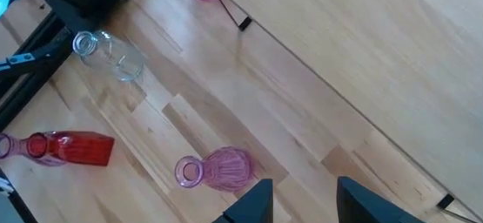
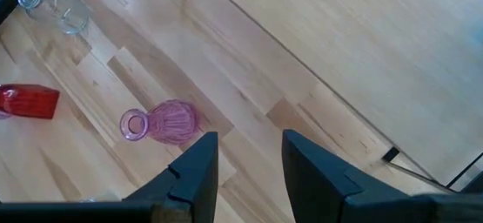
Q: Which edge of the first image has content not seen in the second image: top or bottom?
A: top
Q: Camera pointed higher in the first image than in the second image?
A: yes
